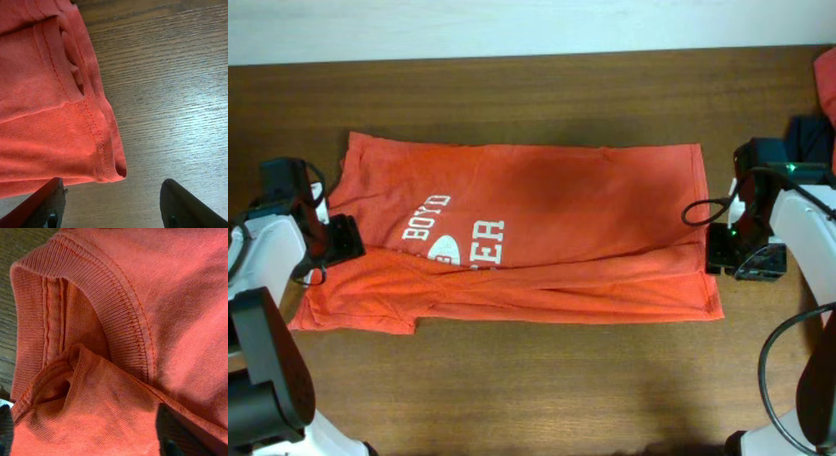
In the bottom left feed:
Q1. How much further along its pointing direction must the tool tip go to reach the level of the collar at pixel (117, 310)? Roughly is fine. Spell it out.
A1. Thirty-two millimetres.

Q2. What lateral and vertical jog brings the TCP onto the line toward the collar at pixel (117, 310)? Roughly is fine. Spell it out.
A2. Right seventeen millimetres, up forty millimetres.

